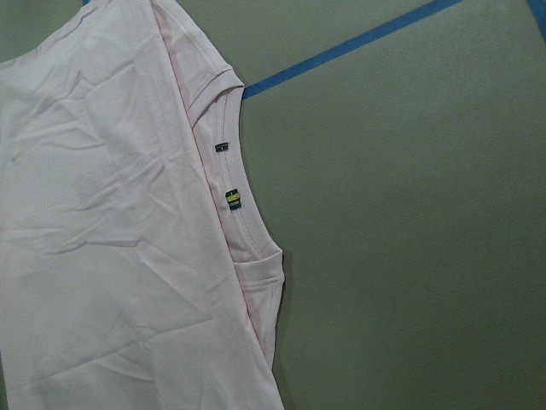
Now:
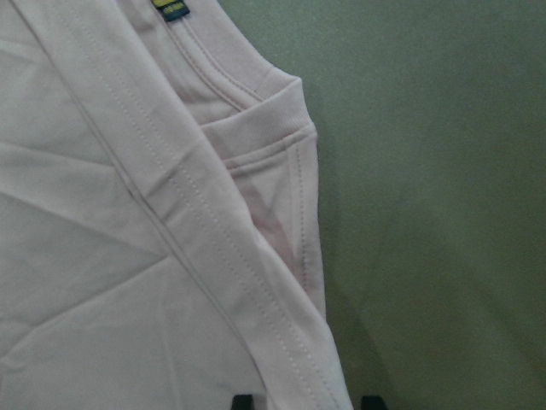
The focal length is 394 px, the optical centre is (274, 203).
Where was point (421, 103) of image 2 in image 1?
[337, 277]
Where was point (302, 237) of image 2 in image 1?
[267, 328]
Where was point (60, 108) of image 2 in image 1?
[182, 240]
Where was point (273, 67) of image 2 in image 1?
[271, 242]
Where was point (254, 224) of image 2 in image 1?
[248, 316]
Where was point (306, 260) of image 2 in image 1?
[266, 339]
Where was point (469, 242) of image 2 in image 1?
[344, 355]
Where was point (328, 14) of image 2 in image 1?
[303, 220]
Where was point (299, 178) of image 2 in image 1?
[271, 300]
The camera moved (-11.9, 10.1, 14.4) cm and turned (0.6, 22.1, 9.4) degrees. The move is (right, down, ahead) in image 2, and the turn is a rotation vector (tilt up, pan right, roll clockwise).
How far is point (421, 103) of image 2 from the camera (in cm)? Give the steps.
Match in image 1: (337, 277)
Lens distortion: small
Without the rotation = (337, 277) rotated by (-0.6, -22.1, -9.4) degrees = (196, 283)
Parallax in x = 196 - 421 = -225 px
Pixels from centre = 196 - 274 = -78 px
Depth = (focal length * move right - pixels from centre * move ahead) / parallax = (394 * (-11.9) - (-78) * 14.4) / (-225) = (-4688.6 - (-1123.2)) / (-225) = -3565.4 / (-225) = 15.8 cm
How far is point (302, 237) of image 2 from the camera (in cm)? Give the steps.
Match in image 1: (267, 328)
Lens distortion: small
Without the rotation = (267, 328) rotated by (-0.6, -22.1, -9.4) degrees = (130, 355)
Parallax in x = 130 - 302 = -172 px
Pixels from centre = 130 - 274 = -144 px
Depth = (focal length * move right - pixels from centre * move ahead) / parallax = (394 * (-11.9) - (-144) * 14.4) / (-172) = (-4688.6 - (-2073.6)) / (-172) = -2615 / (-172) = 15.2 cm
